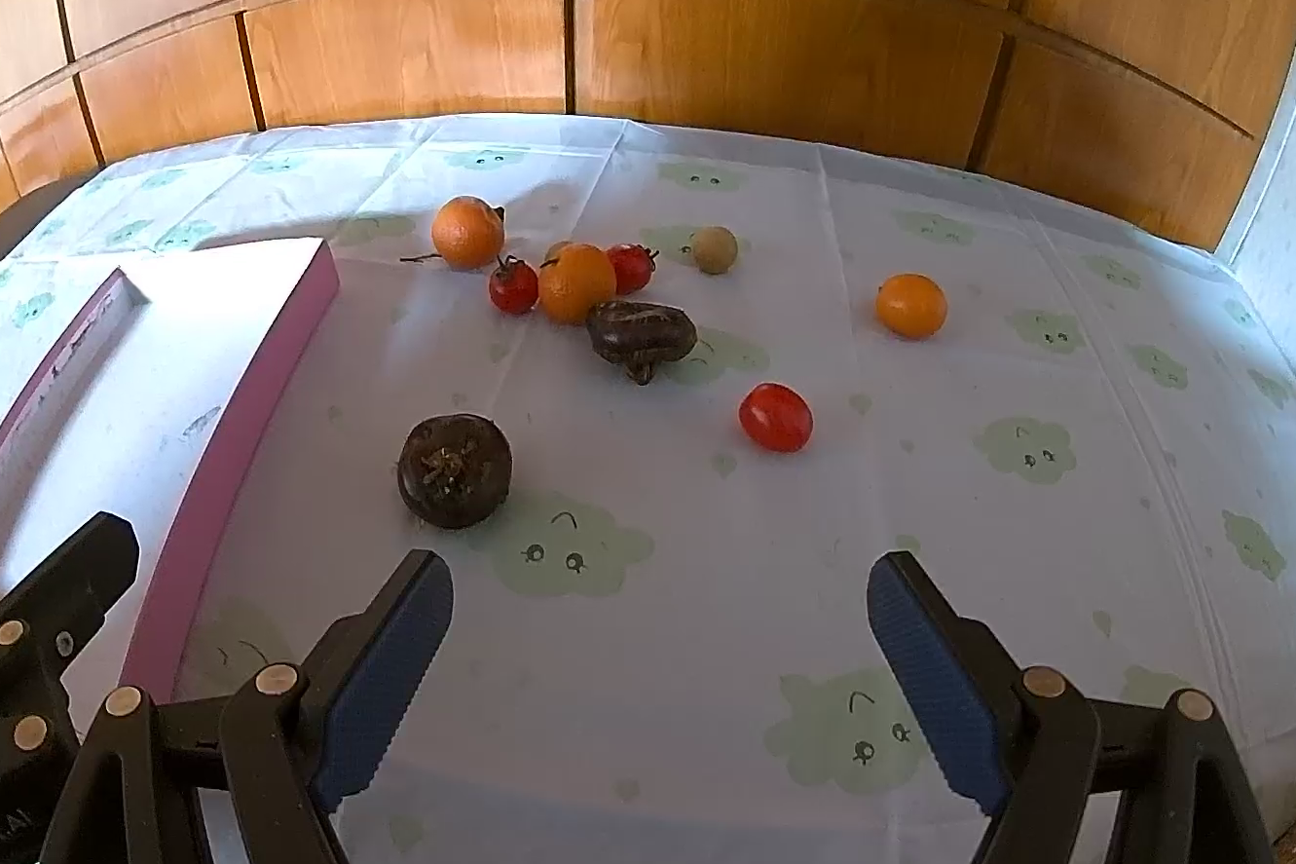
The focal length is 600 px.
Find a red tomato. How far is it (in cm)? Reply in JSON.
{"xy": [774, 416], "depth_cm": 24.0}
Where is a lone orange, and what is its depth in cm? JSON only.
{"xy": [909, 305], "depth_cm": 29.9}
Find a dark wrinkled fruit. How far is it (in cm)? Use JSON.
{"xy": [640, 334], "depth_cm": 25.4}
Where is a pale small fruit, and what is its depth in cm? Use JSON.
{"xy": [713, 248], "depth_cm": 33.0}
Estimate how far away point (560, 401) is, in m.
0.26
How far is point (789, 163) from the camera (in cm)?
45.0
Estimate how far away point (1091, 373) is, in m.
0.30
